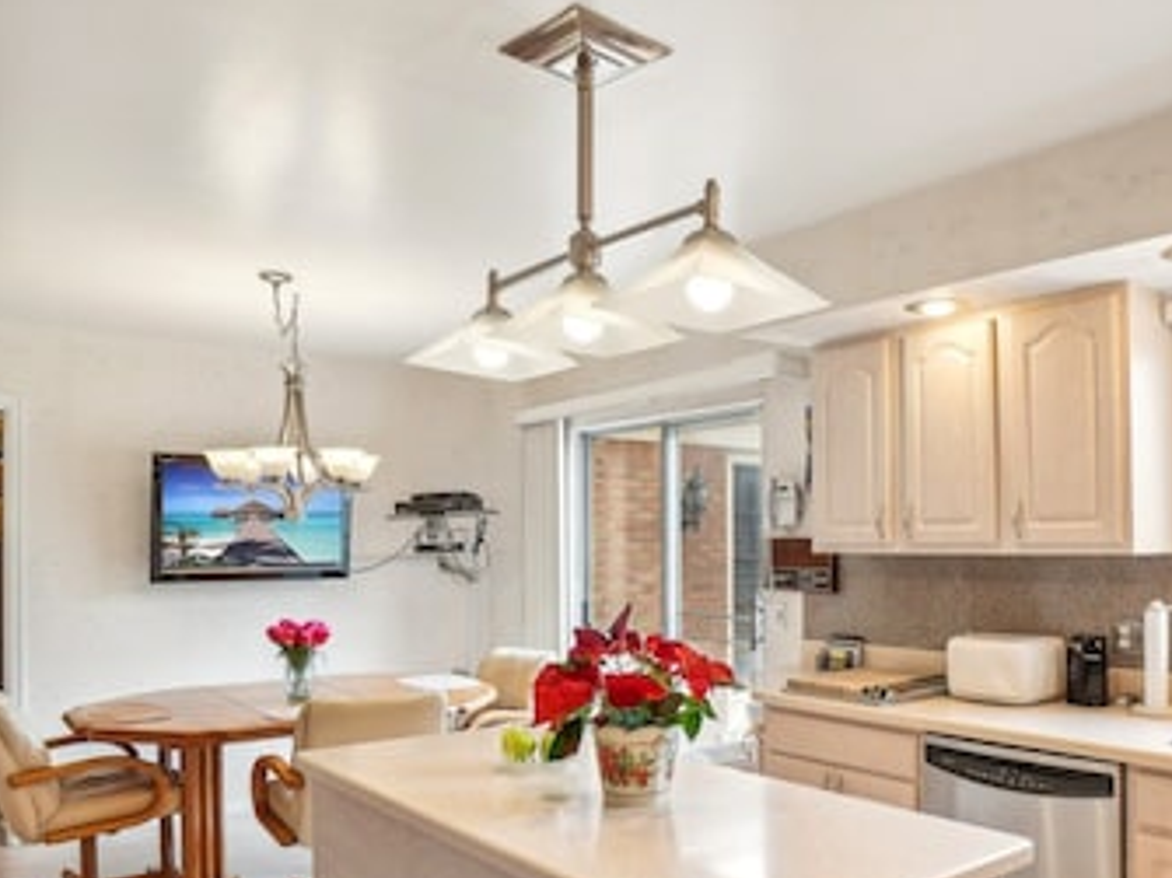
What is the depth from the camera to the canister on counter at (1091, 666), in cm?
313.1
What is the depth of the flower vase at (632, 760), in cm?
195.7
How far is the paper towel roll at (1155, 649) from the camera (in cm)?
296.7
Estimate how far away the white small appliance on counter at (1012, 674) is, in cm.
315.8
